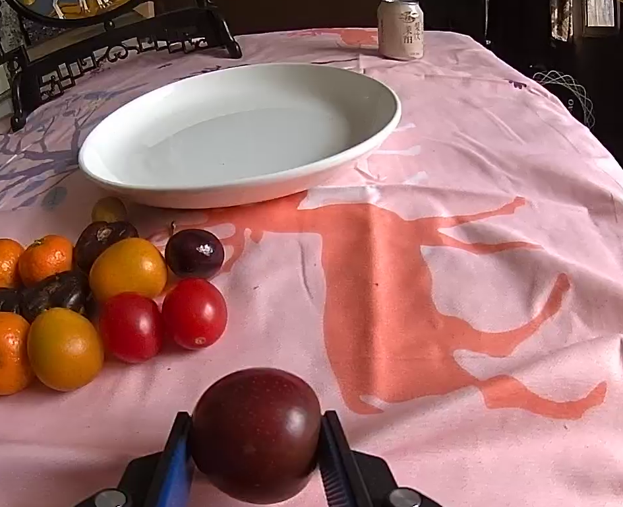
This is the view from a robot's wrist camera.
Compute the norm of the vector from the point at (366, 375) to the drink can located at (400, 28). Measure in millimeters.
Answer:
Roughly 504 millimeters.
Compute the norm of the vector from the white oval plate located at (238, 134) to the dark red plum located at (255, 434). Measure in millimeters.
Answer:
Roughly 280 millimeters.
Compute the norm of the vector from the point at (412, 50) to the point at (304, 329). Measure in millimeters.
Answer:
Roughly 491 millimeters.
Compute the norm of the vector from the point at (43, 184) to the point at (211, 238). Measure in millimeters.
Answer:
Roughly 239 millimeters.
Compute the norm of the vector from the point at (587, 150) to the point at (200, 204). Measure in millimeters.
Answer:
Roughly 329 millimeters.
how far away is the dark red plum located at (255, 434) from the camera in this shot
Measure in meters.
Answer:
Roughly 0.093 meters.
